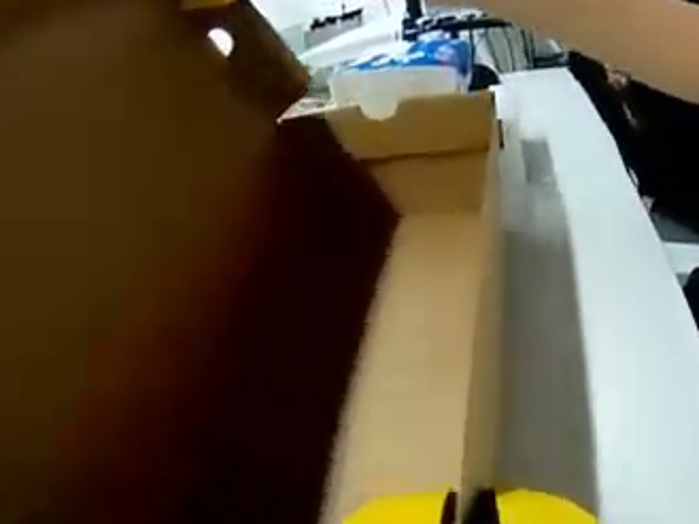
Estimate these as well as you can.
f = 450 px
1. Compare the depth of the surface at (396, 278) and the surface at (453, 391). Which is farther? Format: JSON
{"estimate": "surface at (396, 278)"}
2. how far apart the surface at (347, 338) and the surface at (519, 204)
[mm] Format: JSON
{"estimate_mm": 186}
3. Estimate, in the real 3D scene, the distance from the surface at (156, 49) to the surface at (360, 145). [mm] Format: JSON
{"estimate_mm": 151}
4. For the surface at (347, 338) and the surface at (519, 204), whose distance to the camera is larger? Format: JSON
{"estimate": "surface at (519, 204)"}
